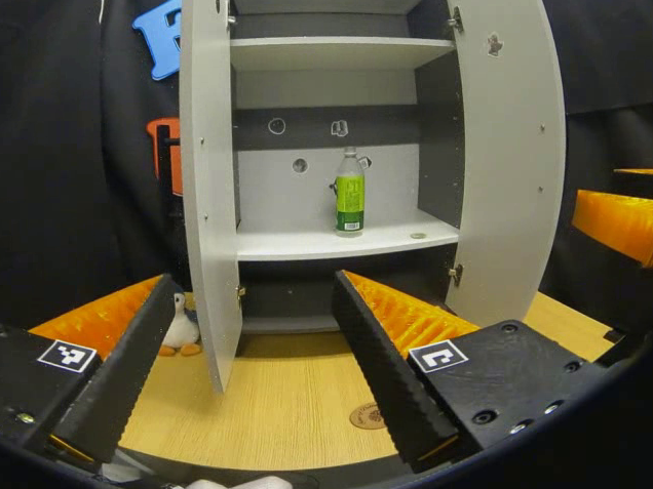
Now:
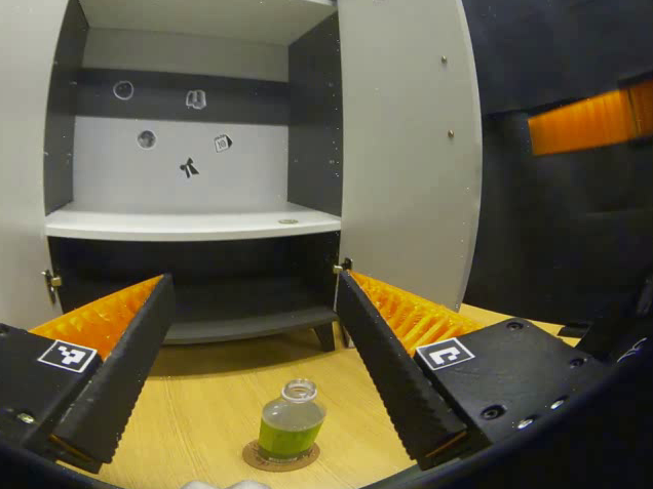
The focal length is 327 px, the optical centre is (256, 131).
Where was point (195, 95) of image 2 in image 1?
[338, 125]
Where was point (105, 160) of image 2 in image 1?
[266, 187]
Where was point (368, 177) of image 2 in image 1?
[479, 205]
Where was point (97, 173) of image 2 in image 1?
[260, 199]
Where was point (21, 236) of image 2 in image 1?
[227, 267]
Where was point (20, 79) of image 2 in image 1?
[218, 162]
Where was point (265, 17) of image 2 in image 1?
[392, 56]
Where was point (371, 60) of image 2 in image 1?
[484, 108]
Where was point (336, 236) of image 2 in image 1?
[453, 247]
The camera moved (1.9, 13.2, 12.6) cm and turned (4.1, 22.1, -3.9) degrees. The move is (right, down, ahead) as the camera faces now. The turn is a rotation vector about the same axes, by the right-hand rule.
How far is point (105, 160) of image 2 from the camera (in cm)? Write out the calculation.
In image 1: (266, 187)
Lens distortion: too large to triangulate
Estimated depth ≈ 60.2 cm
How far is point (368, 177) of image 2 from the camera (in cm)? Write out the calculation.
In image 1: (479, 205)
Lens distortion: too large to triangulate
Estimated depth ≈ 44.5 cm
